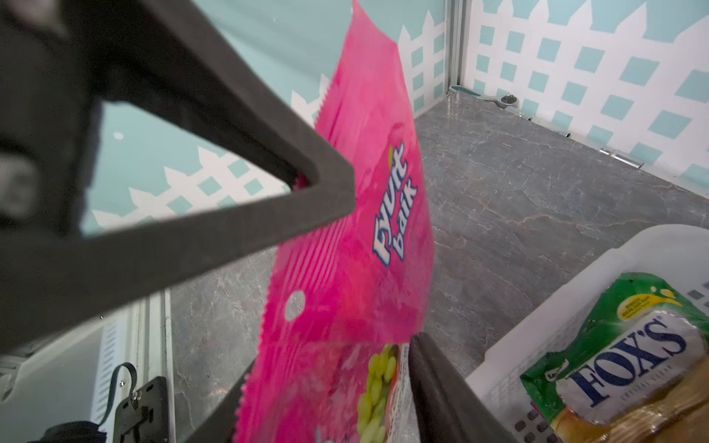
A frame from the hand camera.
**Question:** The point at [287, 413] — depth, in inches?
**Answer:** 2.4

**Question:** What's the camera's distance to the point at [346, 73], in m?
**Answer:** 0.088

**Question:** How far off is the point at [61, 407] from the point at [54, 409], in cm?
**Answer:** 1.2

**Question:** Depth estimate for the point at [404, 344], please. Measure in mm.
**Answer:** 108

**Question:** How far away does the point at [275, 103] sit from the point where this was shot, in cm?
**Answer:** 5.9

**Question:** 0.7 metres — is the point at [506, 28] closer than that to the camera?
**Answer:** yes

